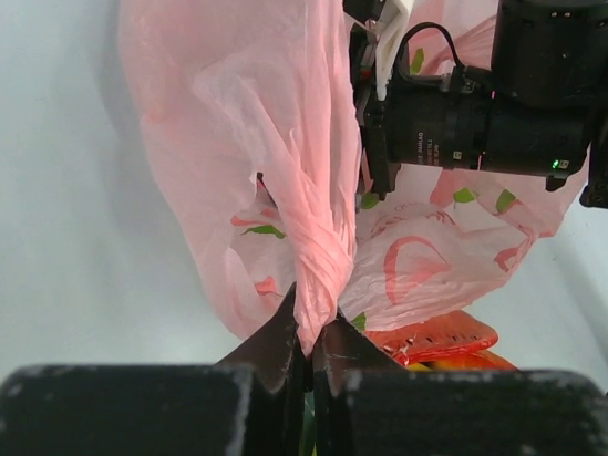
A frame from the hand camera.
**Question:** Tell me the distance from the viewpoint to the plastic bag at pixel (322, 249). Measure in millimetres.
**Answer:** The depth is 117 mm.

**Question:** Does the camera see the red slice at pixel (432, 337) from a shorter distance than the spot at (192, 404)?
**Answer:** no

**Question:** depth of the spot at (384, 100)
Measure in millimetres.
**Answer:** Around 235 mm.

